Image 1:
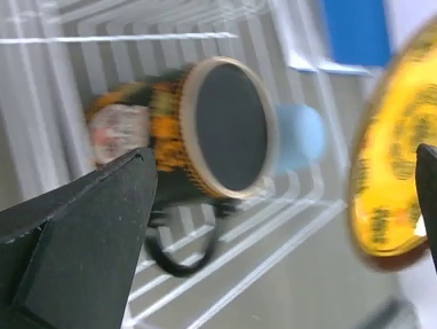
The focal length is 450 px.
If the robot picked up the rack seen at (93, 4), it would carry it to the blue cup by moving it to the right in the frame.
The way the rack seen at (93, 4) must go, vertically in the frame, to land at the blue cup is down.
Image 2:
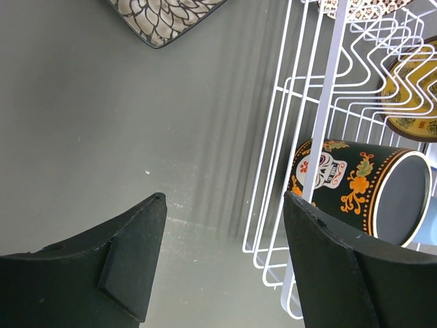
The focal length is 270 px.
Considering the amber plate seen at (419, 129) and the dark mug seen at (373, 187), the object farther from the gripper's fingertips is the amber plate.
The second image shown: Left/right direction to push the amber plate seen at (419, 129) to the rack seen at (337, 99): left.
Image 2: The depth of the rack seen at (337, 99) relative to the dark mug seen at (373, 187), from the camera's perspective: farther.
